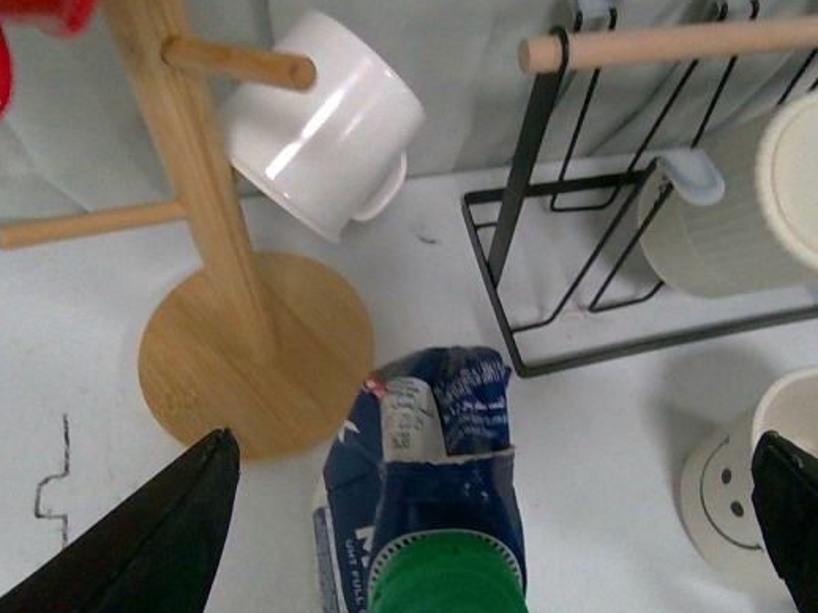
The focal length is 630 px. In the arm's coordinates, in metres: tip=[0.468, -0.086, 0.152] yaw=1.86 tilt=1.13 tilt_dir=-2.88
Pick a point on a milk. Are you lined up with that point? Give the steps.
Milk: pixel (428, 523)
Spot straight below the gripper: (461, 485)
Gap right in the picture ≈ -0.006 m
Gap up in the picture ≈ -0.007 m
Picture right, in the arm's axes = (cos(yaw), sin(yaw)) = (cos(1.86), sin(1.86)) = (-0.285, 0.958)
Picture up, in the arm's axes = (-sin(yaw), cos(yaw)) = (-0.958, -0.285)
Move = gap right · picture right + gap up · picture up = -0.006 · (-0.285, 0.958) + (-0.007) · (-0.958, -0.285) = (0.008, -0.004) m
Goal = tip + move = (0.468, -0.086) + (0.008, -0.004) = (0.476, -0.090) m
Length of the move = √(0.008² + (-0.004)²) = 0.009 m
Lined up (within 0.02 m)? 0.009 < 0.02, so yes
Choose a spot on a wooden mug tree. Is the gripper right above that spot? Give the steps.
Wooden mug tree: pixel (243, 342)
Spot straight below the gripper: (461, 485)
Gap right in the picture ≈ -0.086 m
Gap up in the picture ≈ 0.125 m
Picture right, in the arm's axes = (cos(yaw), sin(yaw)) = (cos(1.86), sin(1.86)) = (-0.285, 0.958)
Picture up, in the arm's axes = (-sin(yaw), cos(yaw)) = (-0.958, -0.285)
Move = gap right · picture right + gap up · picture up = -0.086 · (-0.285, 0.958) + 0.125 · (-0.958, -0.285) = (-0.095, -0.118) m
Goal = tip + move = (0.468, -0.086) + (-0.095, -0.118) = (0.373, -0.204) m
Length of the move = √((-0.095)² + (-0.118)²) = 0.151 m
Lined up (within 0.02 m)? 0.151 ≥ 0.02, so no
